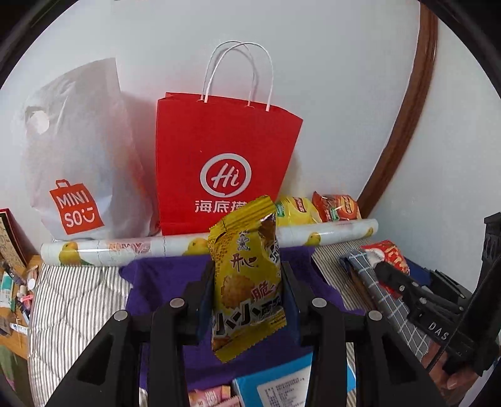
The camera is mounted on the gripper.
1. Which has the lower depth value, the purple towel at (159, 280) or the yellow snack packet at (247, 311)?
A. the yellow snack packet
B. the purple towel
A.
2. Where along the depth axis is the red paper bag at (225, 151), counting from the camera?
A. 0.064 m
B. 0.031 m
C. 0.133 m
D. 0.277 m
D.
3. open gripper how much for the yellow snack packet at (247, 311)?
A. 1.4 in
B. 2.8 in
A.
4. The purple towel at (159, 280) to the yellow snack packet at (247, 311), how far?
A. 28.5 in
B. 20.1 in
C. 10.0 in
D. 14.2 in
C.
